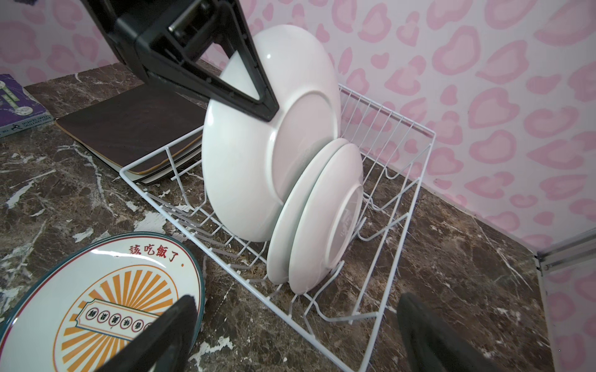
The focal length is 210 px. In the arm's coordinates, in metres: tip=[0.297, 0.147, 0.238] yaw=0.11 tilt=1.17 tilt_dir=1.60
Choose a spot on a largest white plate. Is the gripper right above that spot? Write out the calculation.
Largest white plate: pixel (245, 167)
Where the gripper would land: (263, 349)
Gap right in the picture: about -0.034 m
Gap up in the picture: about 0.092 m
Picture right, in the arm's axes = (cos(yaw), sin(yaw)) = (cos(0.11), sin(0.11)) = (0.994, 0.110)
Picture up, in the arm's axes = (-sin(yaw), cos(yaw)) = (-0.110, 0.994)
Move = gap right * picture right + gap up * picture up = -0.034 * (0.994, 0.110) + 0.092 * (-0.110, 0.994) = (-0.044, 0.088) m
Goal = tip + move = (0.297, 0.147) + (-0.044, 0.088) = (0.253, 0.235) m
Length of the move = sqrt((-0.044)^2 + 0.088^2) = 0.098 m
Lined up (within 0.02 m)? 0.098 >= 0.02, so no
